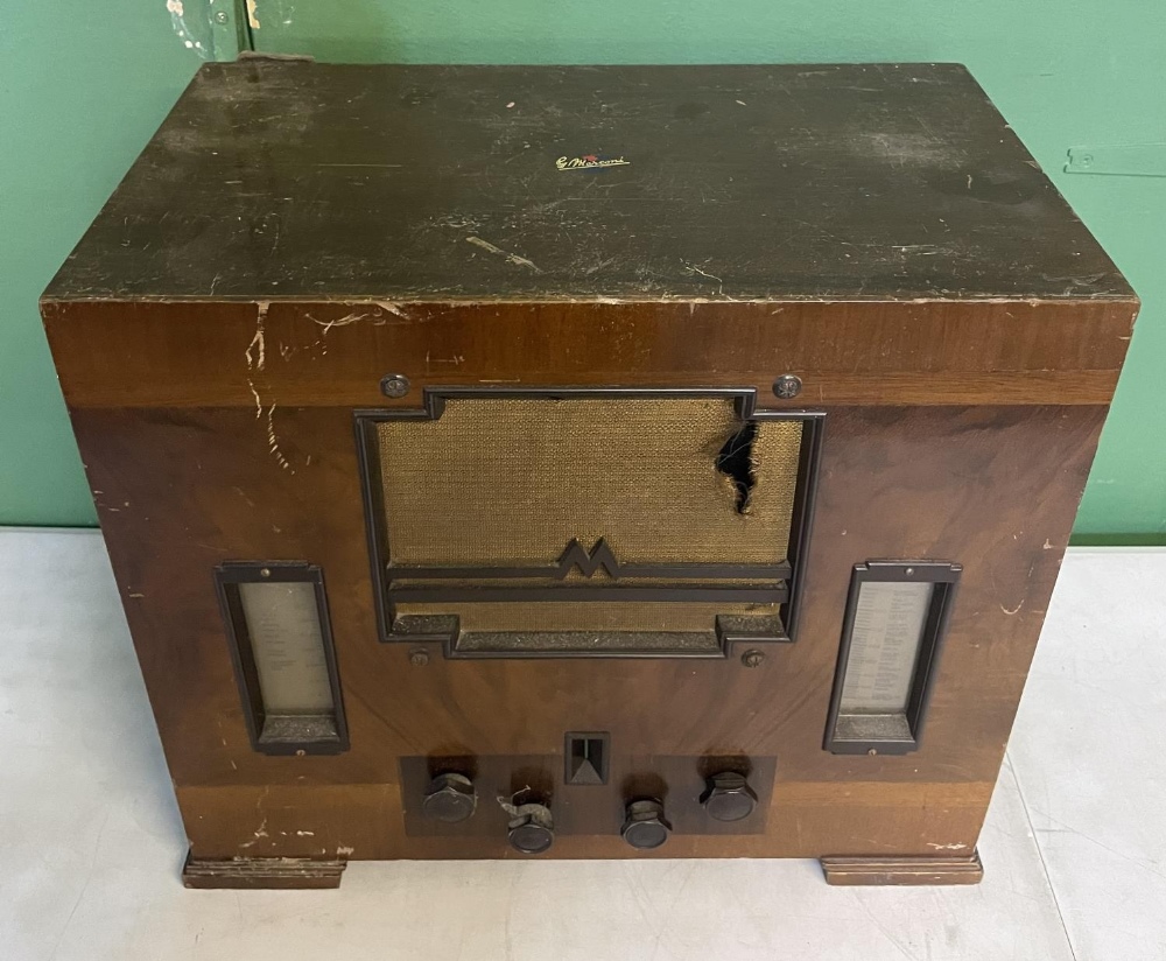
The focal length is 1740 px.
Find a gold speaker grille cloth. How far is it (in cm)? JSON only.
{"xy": [584, 482], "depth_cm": 87.9}
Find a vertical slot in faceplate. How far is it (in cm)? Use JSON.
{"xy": [283, 657], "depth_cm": 94.7}
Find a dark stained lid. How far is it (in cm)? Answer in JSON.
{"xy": [602, 215], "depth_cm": 87.9}
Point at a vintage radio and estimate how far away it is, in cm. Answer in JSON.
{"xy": [582, 461], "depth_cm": 87.1}
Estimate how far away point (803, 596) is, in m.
0.91
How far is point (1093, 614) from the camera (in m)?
1.21
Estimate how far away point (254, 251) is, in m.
0.85
